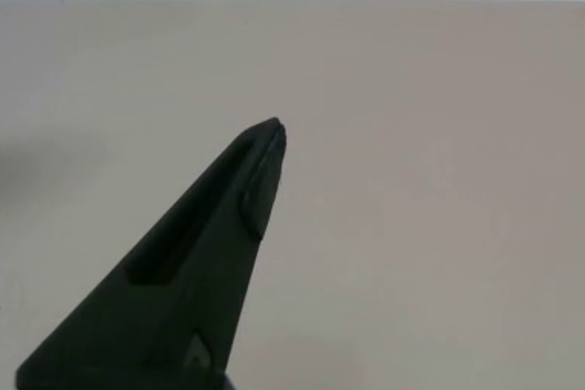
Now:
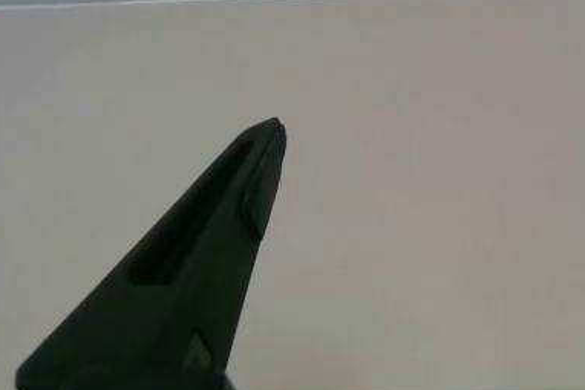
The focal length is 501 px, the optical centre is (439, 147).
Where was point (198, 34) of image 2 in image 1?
[266, 32]
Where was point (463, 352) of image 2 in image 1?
out of view
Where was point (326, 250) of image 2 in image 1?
[396, 268]
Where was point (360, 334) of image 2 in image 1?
[431, 363]
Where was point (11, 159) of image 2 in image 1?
[86, 149]
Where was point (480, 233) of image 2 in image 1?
[557, 262]
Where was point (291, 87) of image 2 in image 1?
[359, 93]
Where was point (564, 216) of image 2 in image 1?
out of view
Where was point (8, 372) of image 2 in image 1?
hidden
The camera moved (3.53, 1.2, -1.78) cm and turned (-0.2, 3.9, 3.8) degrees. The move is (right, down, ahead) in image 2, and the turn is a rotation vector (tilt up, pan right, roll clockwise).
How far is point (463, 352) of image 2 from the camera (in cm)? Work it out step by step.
Match in image 1: out of view, so can't triangulate
Estimated depth ≈ 32.2 cm
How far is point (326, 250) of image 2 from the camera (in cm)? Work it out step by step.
Match in image 1: (396, 268)
Lens distortion: small
With the camera's turn undone = (396, 268) rotated by (0.2, -3.9, -3.8) degrees = (370, 271)
Disparity in x = 370 - 326 = 44 px
Pixels from centre = 370 - 439 = -69 px
Depth = (focal length × move right - pixels from centre × move ahead) / disparity = (501 × 3.53 - (-69) × (-1.78)) / 44 = (1768.53 - 122.82) / 44 = 1645.71 / 44 = 37.4 cm
